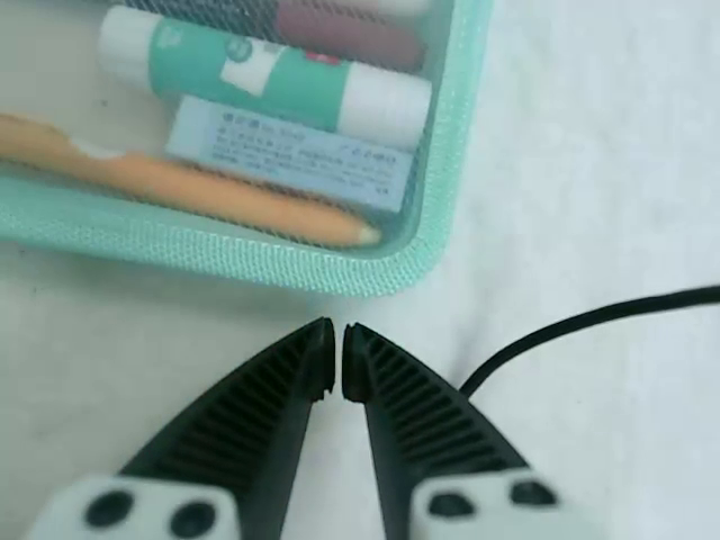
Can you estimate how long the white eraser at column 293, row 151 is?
about 76mm
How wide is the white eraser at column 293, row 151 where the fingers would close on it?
about 21mm
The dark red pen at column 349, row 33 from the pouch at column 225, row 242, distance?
about 86mm
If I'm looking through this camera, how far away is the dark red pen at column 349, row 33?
about 173mm
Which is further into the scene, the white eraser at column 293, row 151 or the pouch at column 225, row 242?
the white eraser
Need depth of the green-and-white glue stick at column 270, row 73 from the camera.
about 159mm
